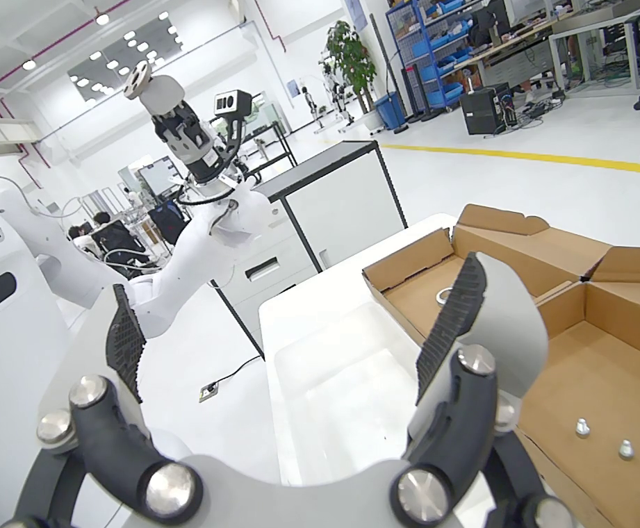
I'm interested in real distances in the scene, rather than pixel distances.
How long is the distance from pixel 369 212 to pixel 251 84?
615.9 cm

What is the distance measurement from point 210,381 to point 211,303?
1.202 meters

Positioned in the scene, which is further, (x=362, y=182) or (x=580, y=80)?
(x=580, y=80)

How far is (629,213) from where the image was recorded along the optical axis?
1.675m

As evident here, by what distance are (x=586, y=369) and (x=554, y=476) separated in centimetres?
17.2

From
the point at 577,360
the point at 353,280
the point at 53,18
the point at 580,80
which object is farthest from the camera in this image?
the point at 53,18

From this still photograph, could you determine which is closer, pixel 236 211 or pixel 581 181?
pixel 236 211

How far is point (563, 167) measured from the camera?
2.357 m

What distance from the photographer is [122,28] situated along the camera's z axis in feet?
18.431

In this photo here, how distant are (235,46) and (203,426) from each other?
6.572 m

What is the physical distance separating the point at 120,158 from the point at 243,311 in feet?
20.817

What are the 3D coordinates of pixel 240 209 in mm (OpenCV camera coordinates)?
(-145, -93, 574)

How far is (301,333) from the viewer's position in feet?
2.518

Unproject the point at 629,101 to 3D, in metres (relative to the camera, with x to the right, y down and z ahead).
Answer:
(2.576, -1.351, 2.723)

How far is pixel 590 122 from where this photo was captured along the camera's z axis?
2.731m

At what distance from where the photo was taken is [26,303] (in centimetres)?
34.0

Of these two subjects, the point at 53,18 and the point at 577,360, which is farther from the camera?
the point at 53,18

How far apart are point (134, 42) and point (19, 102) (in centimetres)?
240.8

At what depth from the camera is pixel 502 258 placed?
0.622 meters

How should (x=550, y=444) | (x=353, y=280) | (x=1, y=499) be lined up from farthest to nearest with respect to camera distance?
(x=353, y=280) > (x=550, y=444) > (x=1, y=499)

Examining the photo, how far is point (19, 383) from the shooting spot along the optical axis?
12.09 inches

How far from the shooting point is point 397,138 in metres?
5.107

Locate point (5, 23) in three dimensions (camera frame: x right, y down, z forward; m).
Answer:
(-4.584, -3.513, 4.322)
